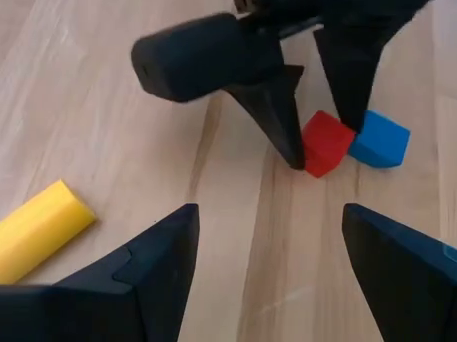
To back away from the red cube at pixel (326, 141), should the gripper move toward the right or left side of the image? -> left
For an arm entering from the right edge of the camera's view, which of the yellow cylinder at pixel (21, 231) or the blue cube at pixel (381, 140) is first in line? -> the blue cube
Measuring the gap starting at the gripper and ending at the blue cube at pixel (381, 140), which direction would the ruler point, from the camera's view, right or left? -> right
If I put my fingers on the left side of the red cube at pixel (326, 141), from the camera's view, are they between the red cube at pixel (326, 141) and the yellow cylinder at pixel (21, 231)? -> yes
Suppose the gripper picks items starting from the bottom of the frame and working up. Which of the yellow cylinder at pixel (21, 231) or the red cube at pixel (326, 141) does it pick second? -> the red cube
